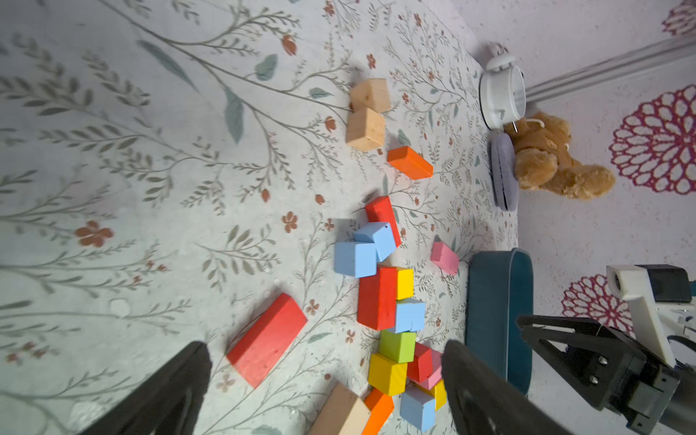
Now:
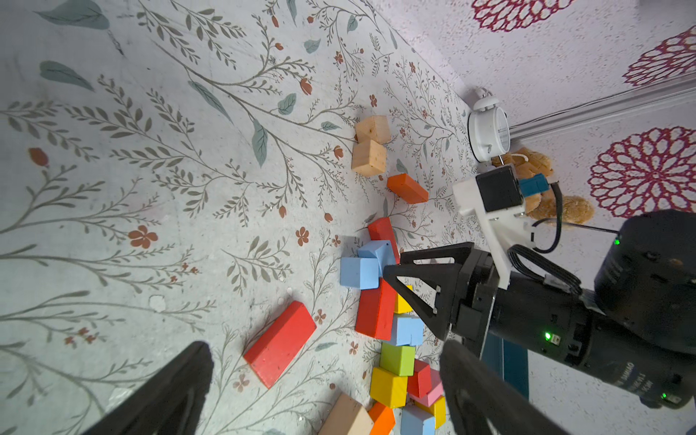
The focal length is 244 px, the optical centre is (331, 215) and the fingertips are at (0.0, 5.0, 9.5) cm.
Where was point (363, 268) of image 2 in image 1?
[359, 255]
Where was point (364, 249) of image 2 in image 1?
[361, 232]
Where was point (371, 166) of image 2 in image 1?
[367, 139]
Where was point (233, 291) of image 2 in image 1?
[211, 288]
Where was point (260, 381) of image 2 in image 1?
[245, 380]
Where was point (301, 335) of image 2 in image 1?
[291, 329]
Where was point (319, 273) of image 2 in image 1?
[310, 261]
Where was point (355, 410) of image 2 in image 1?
[351, 402]
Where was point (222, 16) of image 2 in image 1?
out of view
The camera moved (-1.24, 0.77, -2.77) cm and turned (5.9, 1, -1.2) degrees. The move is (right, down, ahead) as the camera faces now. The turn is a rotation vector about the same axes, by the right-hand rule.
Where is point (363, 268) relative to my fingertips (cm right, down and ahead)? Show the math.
Same point in image 1: (359, 255)
Lens distortion: small
With the camera's turn undone = (359, 255) rotated by (-5.9, -1, 1.2) degrees = (354, 282)
Shift in y = 282 - 268 = 14 px
Pixels from centre = 282 - 215 = 67 px
Depth = (focal length * move down - pixels from centre * move ahead) / shift = (244 * 0.77 - 67 * (-2.77)) / 14 = (187.88 - (-185.59)) / 14 = 373.47 / 14 = 26.7 cm
Right of the camera: about 3.5 cm
Down from the camera: about 5.5 cm
From the fingertips = (right, down, depth) - fingertips = (3.5, 5.5, 26.7) - (0.0, 5.0, 9.5) = (3.5, 0.5, 17.2) cm
Would the fingertips close on that exact spot? no
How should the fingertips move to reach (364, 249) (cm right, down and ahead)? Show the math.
Same point in image 1: (361, 232)
Lens distortion: small, but non-square pixels can throw off triangulation
Depth: about 28.0 cm
Right of the camera: about 3.8 cm
Down from the camera: about 3.7 cm
From the fingertips = (right, down, depth) - fingertips = (3.8, 3.7, 28.0) - (0.0, 5.0, 9.5) = (3.8, -1.3, 18.5) cm
Would the fingertips close on that exact spot? no
